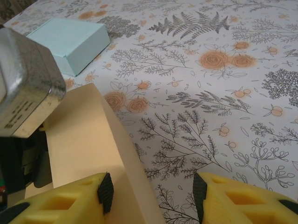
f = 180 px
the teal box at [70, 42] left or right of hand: Left.
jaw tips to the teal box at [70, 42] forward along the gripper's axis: 27.2 cm.
